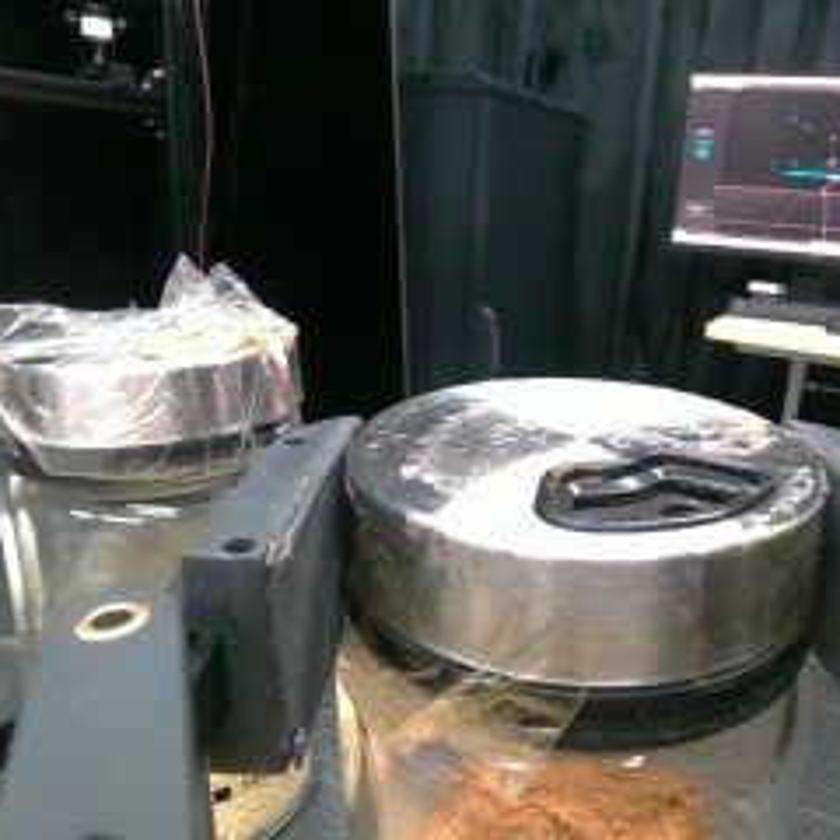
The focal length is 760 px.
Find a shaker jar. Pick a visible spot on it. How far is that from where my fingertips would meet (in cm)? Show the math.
Where the fingertips would meet: pixel (562, 464), depth ≈ 11.2 cm
Shaker jar: pixel (572, 652), depth ≈ 6.7 cm
Ahead = object depth - fingertip depth = 6.7 - 11.2 = -4.5 cm
Right of the fingertips ≈ -0.3 cm
Down from the fingertips ≈ 1.4 cm
Distance = sqrt(ahead^2 + right^2 + down^2) = sqrt((-4.5)^2 + (-0.3)^2 + 1.4^2) = 4.7 cm
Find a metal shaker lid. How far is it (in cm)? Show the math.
Pixel: (589, 512)
Opposite edges: (362, 532), (817, 532)
Size in pixels = 817 - 362 = 455 px
Physical size ≈ 4.5 cm
Distance from the camera = focal length * physical size / size in pixels = 760 * 4.5 / 455 = 7.5 cm
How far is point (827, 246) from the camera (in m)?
1.571
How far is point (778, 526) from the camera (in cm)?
7.2
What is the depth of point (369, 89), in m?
1.321
